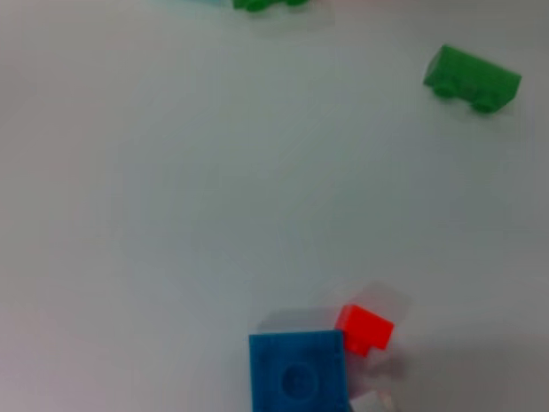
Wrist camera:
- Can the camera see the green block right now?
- yes
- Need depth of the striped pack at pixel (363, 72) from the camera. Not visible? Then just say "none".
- none
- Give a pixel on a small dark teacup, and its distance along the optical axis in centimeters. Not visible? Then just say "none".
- none
